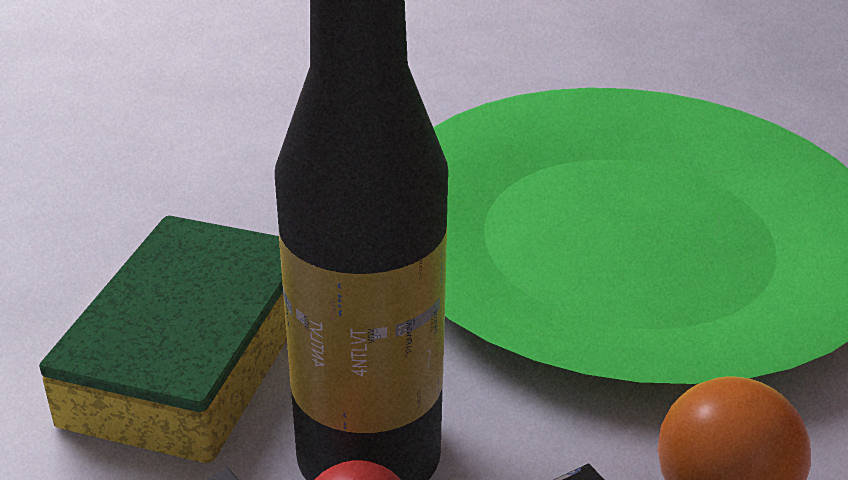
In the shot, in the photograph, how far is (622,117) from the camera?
679mm

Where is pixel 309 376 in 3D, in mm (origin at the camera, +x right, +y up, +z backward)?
(-42, -50, -426)

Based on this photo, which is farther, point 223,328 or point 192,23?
point 192,23

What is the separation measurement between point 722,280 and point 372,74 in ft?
0.898

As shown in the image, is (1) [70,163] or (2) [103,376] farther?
(1) [70,163]

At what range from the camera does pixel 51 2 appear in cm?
83.3

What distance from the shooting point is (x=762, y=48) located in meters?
0.785

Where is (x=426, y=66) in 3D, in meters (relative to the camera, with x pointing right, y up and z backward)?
(0.002, 0.114, -0.759)

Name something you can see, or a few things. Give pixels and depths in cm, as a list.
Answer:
- sponge (173, 341): 48.0 cm

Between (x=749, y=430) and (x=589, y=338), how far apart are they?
11.7 centimetres

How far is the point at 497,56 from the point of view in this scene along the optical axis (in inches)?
30.37

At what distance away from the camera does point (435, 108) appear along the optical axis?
2.342 feet

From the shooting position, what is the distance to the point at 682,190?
2.081 ft

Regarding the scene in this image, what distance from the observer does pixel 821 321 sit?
1.727 feet

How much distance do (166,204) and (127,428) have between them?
0.596 ft

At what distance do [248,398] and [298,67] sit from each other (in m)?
0.316

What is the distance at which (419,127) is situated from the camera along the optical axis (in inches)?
14.92

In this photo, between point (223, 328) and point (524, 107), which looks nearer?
point (223, 328)
